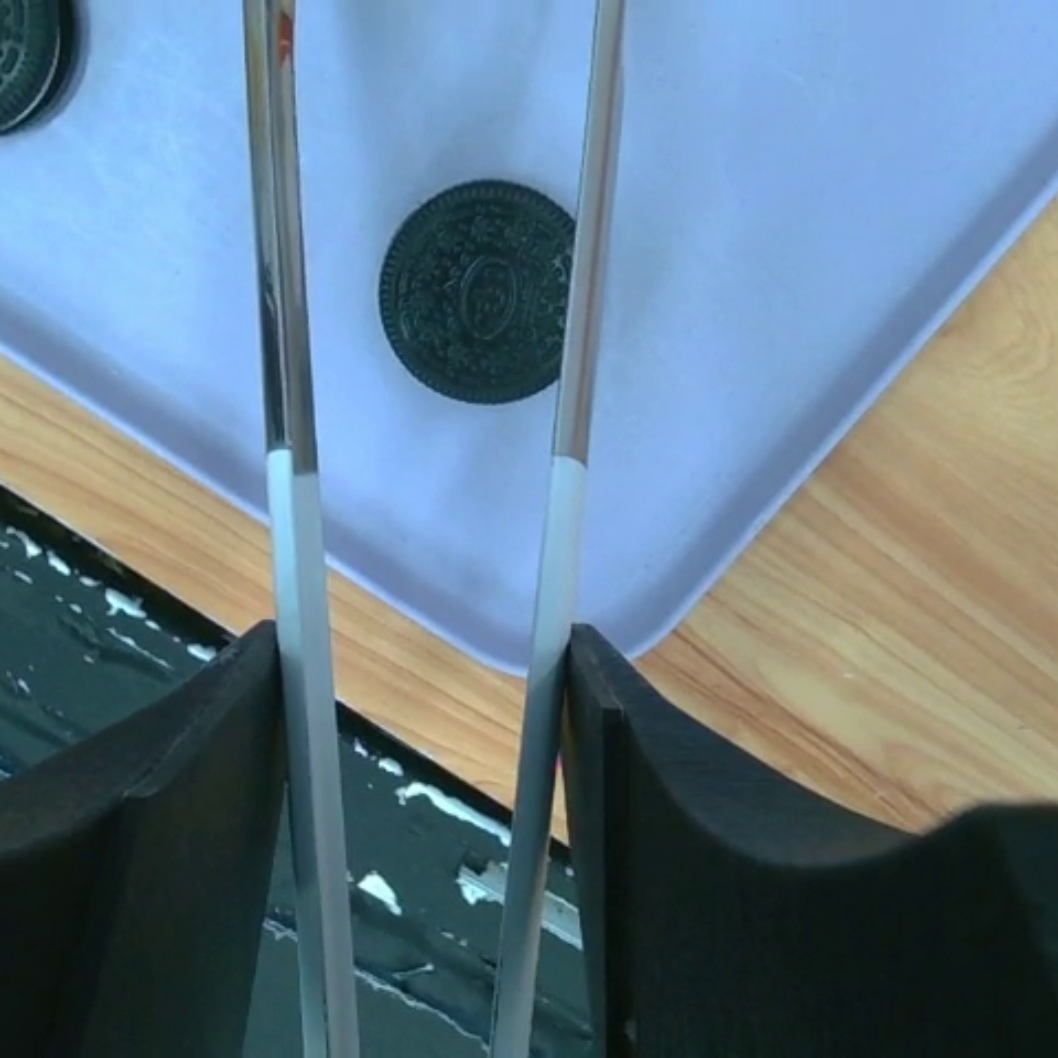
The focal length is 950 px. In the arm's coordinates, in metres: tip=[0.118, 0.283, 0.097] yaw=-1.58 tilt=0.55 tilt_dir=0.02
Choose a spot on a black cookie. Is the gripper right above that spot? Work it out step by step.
Black cookie: at (477, 263)
Where the gripper would land: (447, 502)
Gap right in the image ≈ 0.006 m
Gap up in the image ≈ 0.055 m
Image right, in the arm's axes = (cos(yaw), sin(yaw)) = (cos(-1.58), sin(-1.58)) = (-0.009, -1.000)
Image up, in the arm's axes = (-sin(yaw), cos(yaw)) = (1.000, -0.009)
Move = gap right × image right + gap up × image up = 0.006 × (-0.009, -1.000) + 0.055 × (1.000, -0.009) = (0.055, -0.006) m
Goal = tip + move = (0.118, 0.283) + (0.055, -0.006) = (0.173, 0.277) m
Length of the move = √(0.055² + (-0.006)²) = 0.055 m
Lined up (within 0.02 m)? 0.055 ≥ 0.02, so no
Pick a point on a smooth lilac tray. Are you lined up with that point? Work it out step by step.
Smooth lilac tray: at (860, 137)
Where the gripper would land: (447, 502)
Gap right in the image ≈ 0.086 m
Gap up in the image ≈ 0.080 m
Image right, in the arm's axes = (cos(yaw), sin(yaw)) = (cos(-1.58), sin(-1.58)) = (-0.009, -1.000)
Image up, in the arm's axes = (-sin(yaw), cos(yaw)) = (1.000, -0.009)
Move = gap right × image right + gap up × image up = 0.086 × (-0.009, -1.000) + 0.080 × (1.000, -0.009) = (0.079, -0.087) m
Goal = tip + move = (0.118, 0.283) + (0.079, -0.087) = (0.197, 0.196) m
Length of the move = √(0.079² + (-0.087)²) = 0.118 m
Lined up (within 0.02 m)? 0.118 ≥ 0.02, so no
